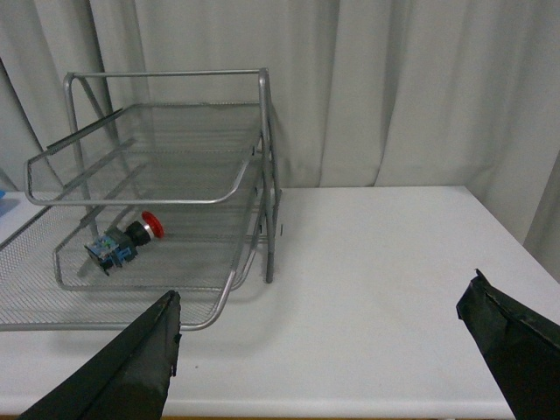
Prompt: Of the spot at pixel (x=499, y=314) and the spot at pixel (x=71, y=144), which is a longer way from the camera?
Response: spot at pixel (x=71, y=144)

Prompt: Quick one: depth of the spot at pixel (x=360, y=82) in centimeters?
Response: 59.3

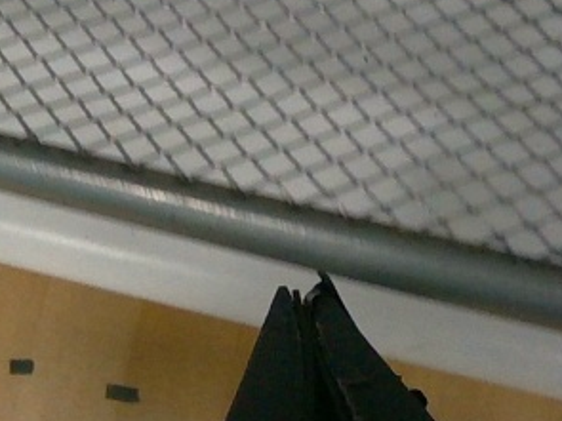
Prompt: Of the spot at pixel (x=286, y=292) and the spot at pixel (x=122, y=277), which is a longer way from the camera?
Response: spot at pixel (x=122, y=277)

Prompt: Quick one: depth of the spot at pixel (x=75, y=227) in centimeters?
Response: 17.2

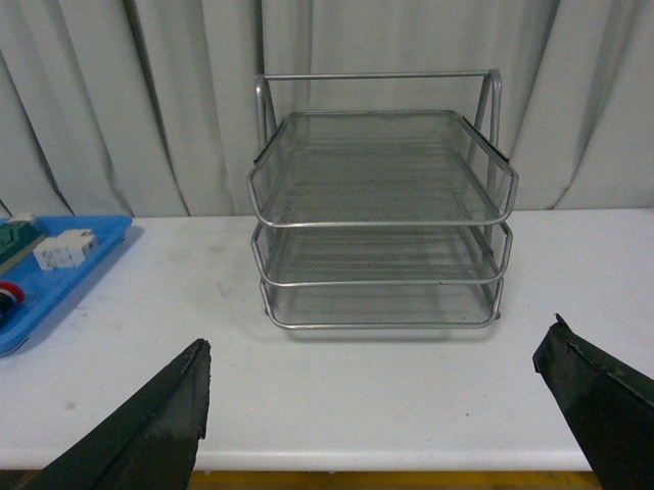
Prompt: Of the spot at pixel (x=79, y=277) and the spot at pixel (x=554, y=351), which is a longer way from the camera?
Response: spot at pixel (x=79, y=277)

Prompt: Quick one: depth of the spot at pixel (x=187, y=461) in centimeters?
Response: 8.7

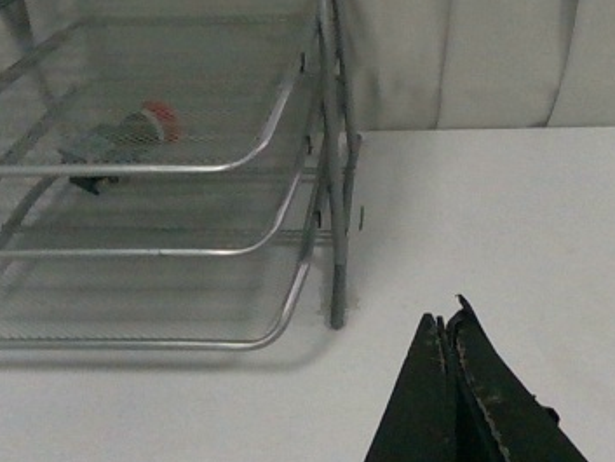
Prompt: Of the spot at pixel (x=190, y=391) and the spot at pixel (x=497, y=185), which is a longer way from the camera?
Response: spot at pixel (x=497, y=185)

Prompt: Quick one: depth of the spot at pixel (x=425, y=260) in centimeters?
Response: 53.1

